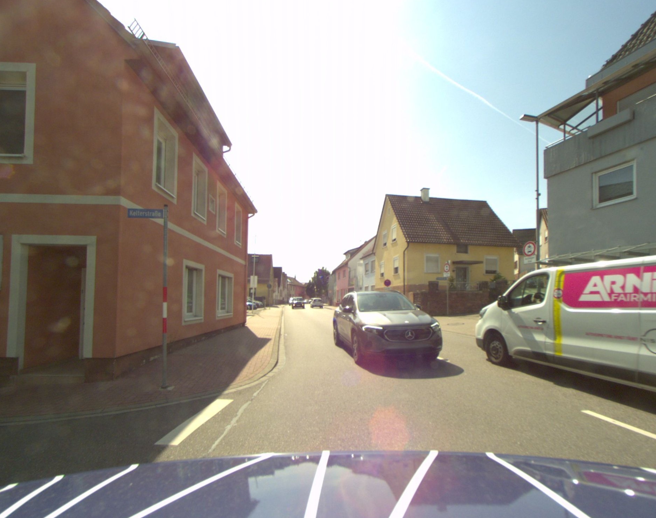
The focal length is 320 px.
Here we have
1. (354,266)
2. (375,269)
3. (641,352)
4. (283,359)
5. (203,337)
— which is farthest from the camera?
(354,266)

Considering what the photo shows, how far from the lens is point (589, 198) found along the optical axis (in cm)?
1135

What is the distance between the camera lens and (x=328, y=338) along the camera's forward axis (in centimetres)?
1204

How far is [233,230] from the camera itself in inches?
544

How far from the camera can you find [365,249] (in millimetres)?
44006

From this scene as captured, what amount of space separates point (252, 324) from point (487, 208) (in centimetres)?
2309

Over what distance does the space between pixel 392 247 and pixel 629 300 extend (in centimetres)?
2342

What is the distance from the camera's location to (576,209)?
460 inches

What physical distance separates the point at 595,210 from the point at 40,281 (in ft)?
50.8

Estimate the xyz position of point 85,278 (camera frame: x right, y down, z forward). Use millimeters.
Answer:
(-3729, 320, 4904)

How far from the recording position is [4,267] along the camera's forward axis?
17.5 ft

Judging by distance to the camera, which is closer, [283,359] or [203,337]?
[283,359]

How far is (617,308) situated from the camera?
4.16 meters

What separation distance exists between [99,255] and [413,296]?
1995 centimetres

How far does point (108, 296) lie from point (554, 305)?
7367mm

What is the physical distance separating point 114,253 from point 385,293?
81.4ft

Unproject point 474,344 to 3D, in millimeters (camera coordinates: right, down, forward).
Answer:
(4934, 2887, 10508)

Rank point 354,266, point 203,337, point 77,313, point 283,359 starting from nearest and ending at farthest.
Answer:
1. point 77,313
2. point 283,359
3. point 203,337
4. point 354,266

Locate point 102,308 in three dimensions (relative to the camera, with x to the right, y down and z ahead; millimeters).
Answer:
(-3717, 820, 5194)

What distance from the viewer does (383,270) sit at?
1171 inches

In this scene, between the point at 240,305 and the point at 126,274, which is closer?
the point at 126,274

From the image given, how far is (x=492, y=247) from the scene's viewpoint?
24.5 meters

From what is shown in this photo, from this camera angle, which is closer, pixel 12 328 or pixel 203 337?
pixel 12 328
